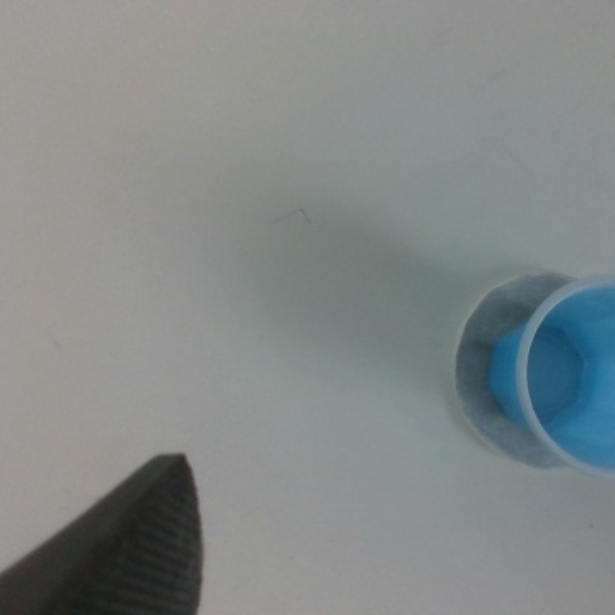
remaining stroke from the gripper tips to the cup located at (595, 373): 220 millimetres
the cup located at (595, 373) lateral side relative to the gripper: right
